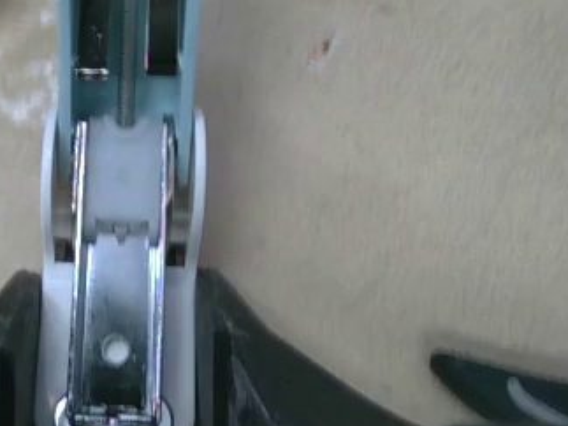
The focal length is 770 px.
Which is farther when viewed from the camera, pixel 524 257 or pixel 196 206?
pixel 524 257

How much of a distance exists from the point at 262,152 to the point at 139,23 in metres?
0.05

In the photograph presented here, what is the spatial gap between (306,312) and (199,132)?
4.5 cm

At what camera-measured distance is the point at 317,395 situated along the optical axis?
89 millimetres

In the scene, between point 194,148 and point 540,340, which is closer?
point 194,148

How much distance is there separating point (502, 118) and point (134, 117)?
8.3cm

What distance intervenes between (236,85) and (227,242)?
0.110 feet

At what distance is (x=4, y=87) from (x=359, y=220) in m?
0.08

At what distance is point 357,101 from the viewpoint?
0.548 feet

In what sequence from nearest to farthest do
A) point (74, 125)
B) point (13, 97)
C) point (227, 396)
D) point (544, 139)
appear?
point (227, 396)
point (74, 125)
point (13, 97)
point (544, 139)

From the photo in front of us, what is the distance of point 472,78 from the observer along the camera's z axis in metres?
0.17

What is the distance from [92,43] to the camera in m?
0.12

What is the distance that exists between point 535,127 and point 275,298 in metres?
0.07

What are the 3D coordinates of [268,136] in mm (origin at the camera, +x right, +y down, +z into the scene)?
(-4, -16, 162)

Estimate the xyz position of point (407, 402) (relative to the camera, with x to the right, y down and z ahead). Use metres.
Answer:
(0.023, 0.037, 0.158)

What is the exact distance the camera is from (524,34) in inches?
6.97

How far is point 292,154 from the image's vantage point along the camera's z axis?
0.533 feet

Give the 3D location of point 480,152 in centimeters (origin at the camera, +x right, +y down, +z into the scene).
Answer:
(3.9, -1.3, 17.0)

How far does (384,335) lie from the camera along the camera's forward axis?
159 millimetres

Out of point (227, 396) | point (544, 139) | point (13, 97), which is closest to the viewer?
point (227, 396)

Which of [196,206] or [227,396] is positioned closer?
[227,396]

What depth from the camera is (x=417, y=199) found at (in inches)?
6.52

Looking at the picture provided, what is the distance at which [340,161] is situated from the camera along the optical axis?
0.16 metres
